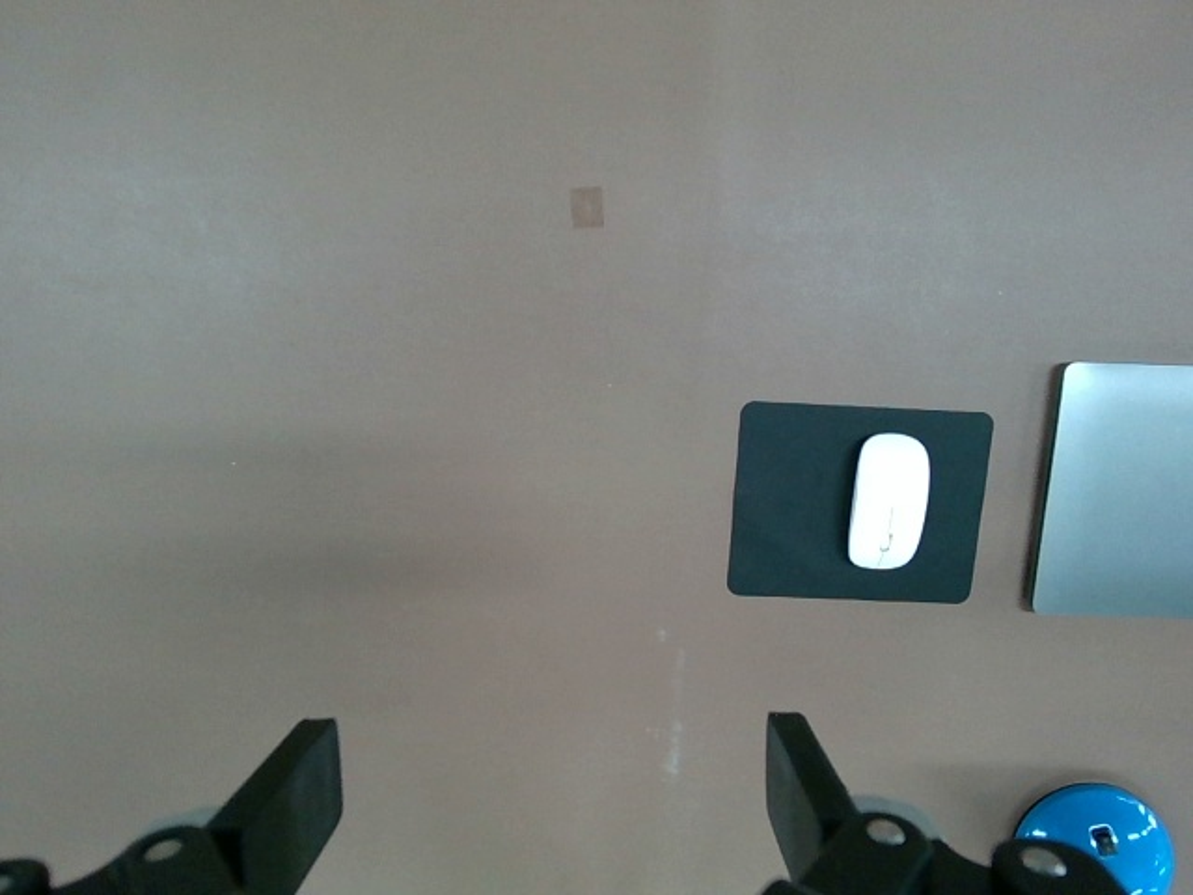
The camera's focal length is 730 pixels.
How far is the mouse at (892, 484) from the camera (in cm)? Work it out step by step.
Actual size ≈ 11.0 cm
Edges: (881, 568), (899, 433)
Size in pixels = sqrt((899 - 881)^2 + (568 - 433)^2) = 136 px
Depth = focal length * actual size / size in pixels = 730 * 11.0 / 136 = 59.0 cm
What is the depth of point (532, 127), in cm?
53.8
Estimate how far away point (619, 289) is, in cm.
55.9
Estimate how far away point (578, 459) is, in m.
0.580
